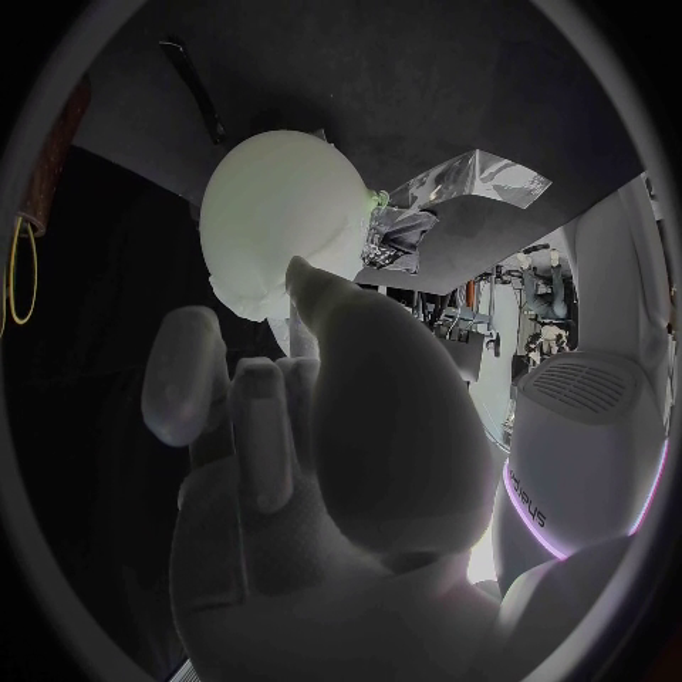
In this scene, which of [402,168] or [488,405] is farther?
[488,405]

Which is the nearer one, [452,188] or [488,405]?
[452,188]

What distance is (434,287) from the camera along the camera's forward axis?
616 millimetres

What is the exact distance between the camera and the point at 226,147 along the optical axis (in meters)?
0.16

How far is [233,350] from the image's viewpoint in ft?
2.77

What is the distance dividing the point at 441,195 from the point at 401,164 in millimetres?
62

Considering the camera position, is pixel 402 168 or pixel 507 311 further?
pixel 507 311

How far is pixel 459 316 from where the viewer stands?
1.29m

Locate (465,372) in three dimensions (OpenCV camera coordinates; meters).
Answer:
(1.049, 0.212, 1.333)

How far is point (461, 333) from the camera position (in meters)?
1.35

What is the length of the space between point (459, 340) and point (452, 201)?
1.44 m

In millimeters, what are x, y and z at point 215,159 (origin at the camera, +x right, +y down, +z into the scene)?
(-155, -186, 175)

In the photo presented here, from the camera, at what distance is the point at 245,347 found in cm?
93.2

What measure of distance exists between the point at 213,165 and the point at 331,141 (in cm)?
16.2

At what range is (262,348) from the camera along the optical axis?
3.595 ft

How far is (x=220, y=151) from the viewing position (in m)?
0.16

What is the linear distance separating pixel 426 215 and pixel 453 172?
0.09 meters
